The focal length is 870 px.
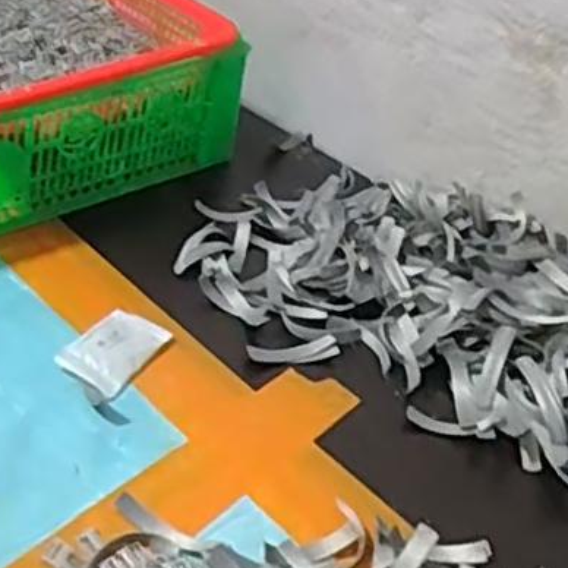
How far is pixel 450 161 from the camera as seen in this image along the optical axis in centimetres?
66.8

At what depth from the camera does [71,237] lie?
0.57 m

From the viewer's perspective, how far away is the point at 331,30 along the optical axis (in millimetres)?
688

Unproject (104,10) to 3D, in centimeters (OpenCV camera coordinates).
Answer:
(-14.5, -22.1, 67.5)

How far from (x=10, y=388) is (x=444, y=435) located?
241 mm

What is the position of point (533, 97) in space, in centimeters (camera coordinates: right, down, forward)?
(16.8, -12.8, 60.7)

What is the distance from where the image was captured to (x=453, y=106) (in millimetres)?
654

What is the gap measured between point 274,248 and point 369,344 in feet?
0.34

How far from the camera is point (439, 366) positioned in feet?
1.78

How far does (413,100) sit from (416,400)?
25.6 centimetres

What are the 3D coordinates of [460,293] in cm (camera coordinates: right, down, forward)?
(10.7, 0.5, 55.8)

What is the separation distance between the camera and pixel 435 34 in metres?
0.64

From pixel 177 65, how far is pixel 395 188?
0.629 feet

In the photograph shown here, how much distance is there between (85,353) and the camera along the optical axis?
1.575 feet

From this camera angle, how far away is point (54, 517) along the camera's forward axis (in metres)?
0.41

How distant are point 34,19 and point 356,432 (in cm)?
42.1

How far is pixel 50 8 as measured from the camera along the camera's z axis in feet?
2.23

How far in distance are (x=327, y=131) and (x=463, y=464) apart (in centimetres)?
33.4
